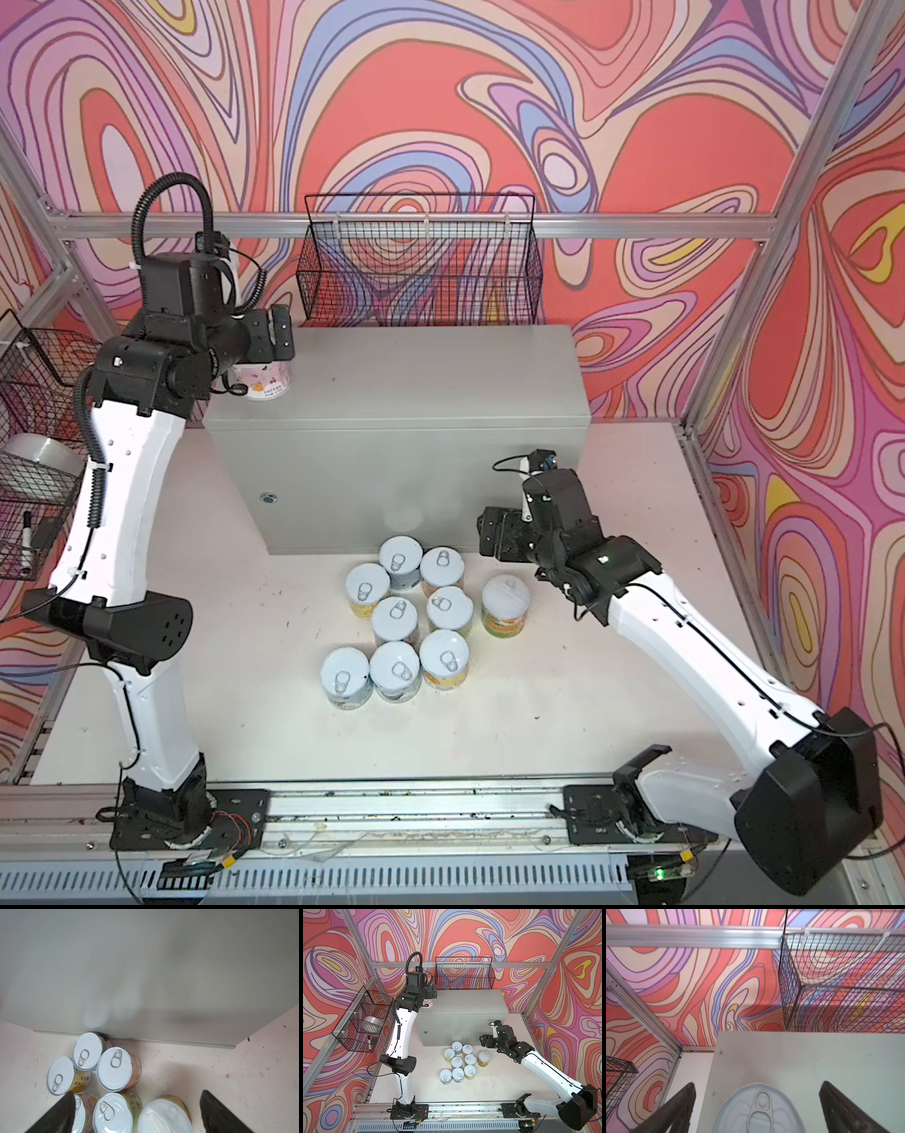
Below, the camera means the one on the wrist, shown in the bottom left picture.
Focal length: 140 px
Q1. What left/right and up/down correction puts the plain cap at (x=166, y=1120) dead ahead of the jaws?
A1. right: 4.4 cm, down: 11.3 cm

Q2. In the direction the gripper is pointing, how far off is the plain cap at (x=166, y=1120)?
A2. 4.9 cm

